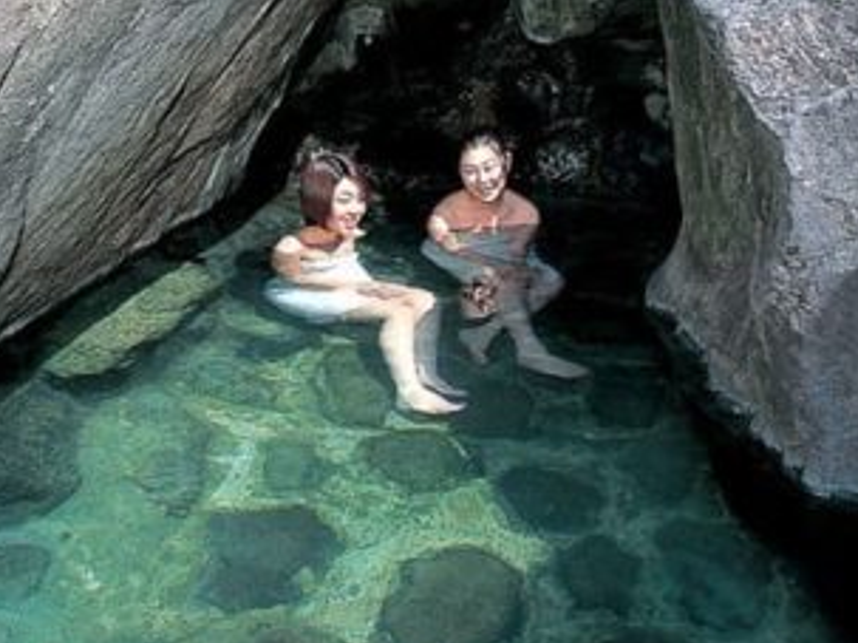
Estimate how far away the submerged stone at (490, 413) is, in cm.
535.2
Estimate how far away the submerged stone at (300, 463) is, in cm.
501.6
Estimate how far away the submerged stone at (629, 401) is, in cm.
540.2
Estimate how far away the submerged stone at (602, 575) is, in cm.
446.1
